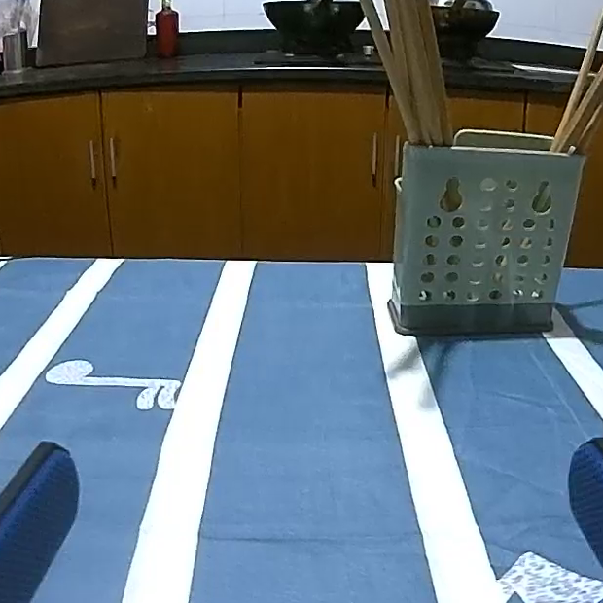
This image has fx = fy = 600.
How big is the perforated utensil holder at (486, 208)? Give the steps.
Real size ≈ 15.8 cm
Opposite edges: (482, 332), (492, 131)
Size in the image = √((492 - 482)² + (332 - 131)²) = 201 px
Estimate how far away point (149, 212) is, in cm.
160.5
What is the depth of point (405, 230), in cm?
41.7
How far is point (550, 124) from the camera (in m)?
1.515
